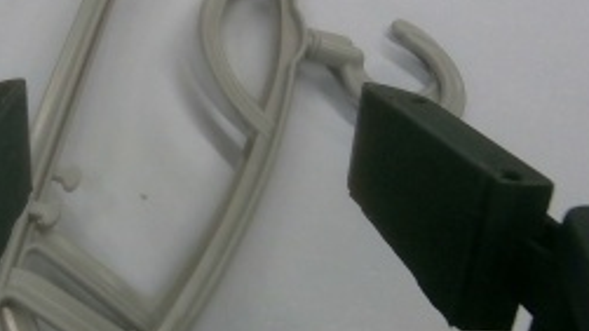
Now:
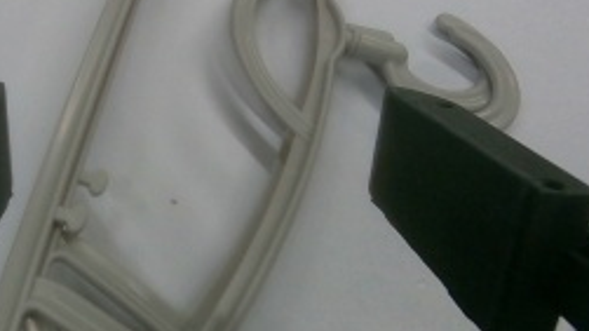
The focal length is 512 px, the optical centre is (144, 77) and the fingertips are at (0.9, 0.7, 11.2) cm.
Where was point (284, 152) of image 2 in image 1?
[247, 149]
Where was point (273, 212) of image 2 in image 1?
[236, 206]
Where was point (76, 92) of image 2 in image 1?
[50, 93]
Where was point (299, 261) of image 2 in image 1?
[260, 251]
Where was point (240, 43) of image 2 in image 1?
[208, 46]
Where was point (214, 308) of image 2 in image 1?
[179, 295]
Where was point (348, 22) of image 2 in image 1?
[309, 27]
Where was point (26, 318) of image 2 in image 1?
[3, 306]
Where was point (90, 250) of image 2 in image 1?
[63, 242]
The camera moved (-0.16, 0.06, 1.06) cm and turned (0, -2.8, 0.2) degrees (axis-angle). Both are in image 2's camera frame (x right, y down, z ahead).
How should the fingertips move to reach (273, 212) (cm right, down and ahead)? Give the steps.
In image 1: (236, 206)
Lens distortion: small, but there's too little parallax to triangulate reliably
Depth ≈ 19.2 cm
Right of the camera = (x - centre x) * depth / focal length = (273 - 144) * 19.2 / 512 = 4.8 cm
Down from the camera = (y - centre y) * depth / focal length = (212 - 77) * 19.2 / 512 = 5.1 cm
Offset = (right, down, depth) - fingertips = (4.8, 5.1, 19.2) - (0.9, 0.7, 11.2) = (3.9, 4.4, 8.0) cm
Is that point where the fingertips would close? no
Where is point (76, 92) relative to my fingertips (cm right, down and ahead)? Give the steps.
In image 1: (50, 93)
Lens distortion: small
With the camera's turn undone = (50, 93) rotated by (0, 2.8, -0.2) degrees = (76, 93)
Disparity in y = 93 - 92 = 1 px, too small to triangulate
Depth ≈ 21.5 cm
Right of the camera = (x - centre x) * depth / focal length = (76 - 144) * 21.5 / 512 = -2.9 cm
Down from the camera = (y - centre y) * depth / focal length = (92 - 77) * 21.5 / 512 = 0.6 cm
Offset = (right, down, depth) - fingertips = (-2.9, 0.6, 21.5) - (0.9, 0.7, 11.2) = (-3.8, -0.1, 10.3) cm
Is that point where the fingertips would close? no
